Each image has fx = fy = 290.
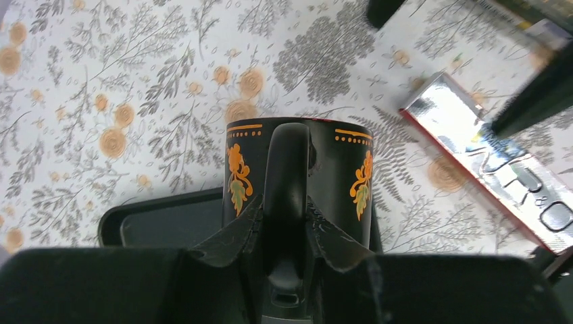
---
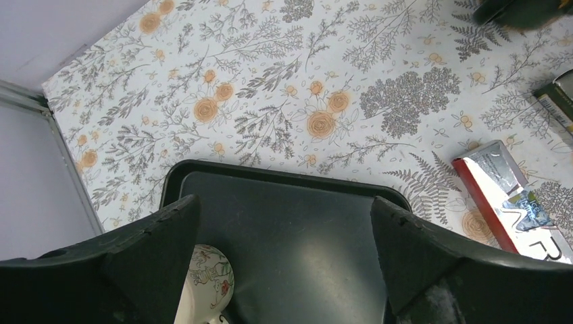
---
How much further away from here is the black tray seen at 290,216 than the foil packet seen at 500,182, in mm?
84 millimeters, approximately.
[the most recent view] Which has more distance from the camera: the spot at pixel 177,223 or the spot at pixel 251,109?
The spot at pixel 251,109 sits farther back.
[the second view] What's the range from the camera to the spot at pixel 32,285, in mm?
52 millimeters or so.
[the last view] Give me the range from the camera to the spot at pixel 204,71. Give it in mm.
465 millimeters.
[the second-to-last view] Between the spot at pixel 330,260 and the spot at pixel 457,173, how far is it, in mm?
Around 288 millimeters.
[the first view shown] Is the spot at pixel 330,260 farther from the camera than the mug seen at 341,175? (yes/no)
no
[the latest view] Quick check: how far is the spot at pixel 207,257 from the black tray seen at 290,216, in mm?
~122 millimeters
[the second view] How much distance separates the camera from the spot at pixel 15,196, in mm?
About 431 millimeters.
